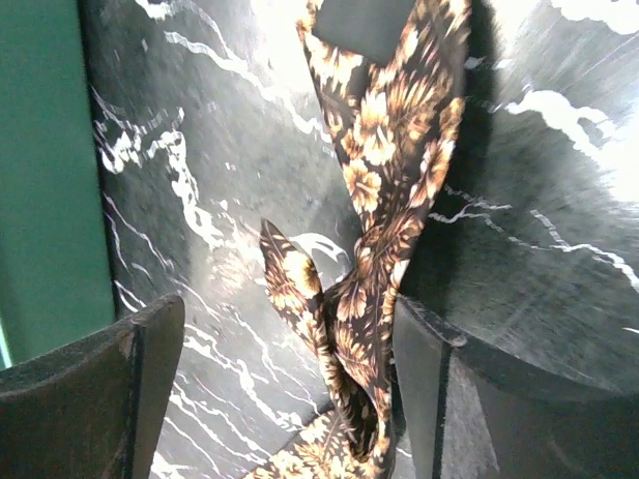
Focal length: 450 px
### How much does the wrist need to advance for the fingertips to be even with the dark brown leaf-print necktie? Answer in mm.
68

### Relative to my fingertips, how far to the side is the dark brown leaf-print necktie? Answer in mm. Positive means right.
40

